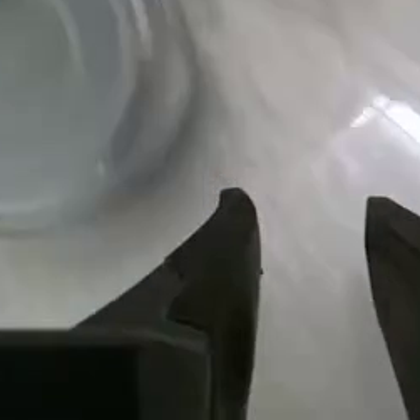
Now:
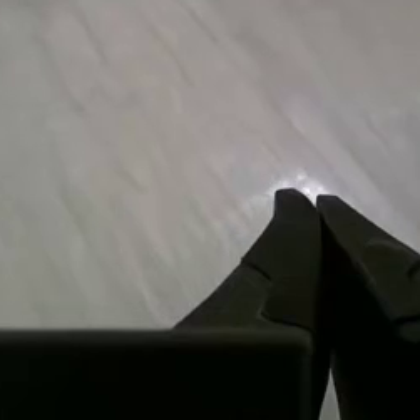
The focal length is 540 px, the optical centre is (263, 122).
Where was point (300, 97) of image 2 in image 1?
[271, 59]
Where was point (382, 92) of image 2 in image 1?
[346, 37]
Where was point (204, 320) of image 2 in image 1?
on the gripper
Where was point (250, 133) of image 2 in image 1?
[231, 102]
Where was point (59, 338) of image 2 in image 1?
on the gripper
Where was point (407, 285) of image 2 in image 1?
on the gripper
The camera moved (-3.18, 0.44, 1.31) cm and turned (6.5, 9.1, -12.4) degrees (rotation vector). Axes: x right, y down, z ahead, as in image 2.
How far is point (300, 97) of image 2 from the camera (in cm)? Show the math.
Match in image 1: (271, 59)
Lens distortion: small
Corrected for the turn = (271, 59) rotated by (-6.5, -9.1, 12.4) degrees = (192, 114)
Parallax in x = 192 - 300 = -108 px
Pixels from centre = 192 - 263 = -71 px
Depth = (focal length * move right - pixels from centre * move ahead) / parallax = (540 * (-3.18) - (-71) * 1.31) / (-108) = (-1717.2 - (-93.01)) / (-108) = -1624.19 / (-108) = 15.0 cm
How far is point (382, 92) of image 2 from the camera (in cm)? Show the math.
Match in image 1: (346, 37)
Lens distortion: small
Corrected for the turn = (346, 37) rotated by (-6.5, -9.1, 12.4) degrees = (269, 109)
Parallax in x = 269 - 382 = -113 px
Pixels from centre = 269 - 263 = 6 px
Depth = (focal length * move right - pixels from centre * move ahead) / parallax = (540 * (-3.18) - 6 * 1.31) / (-113) = (-1717.2 - 7.86) / (-113) = -1725.06 / (-113) = 15.3 cm
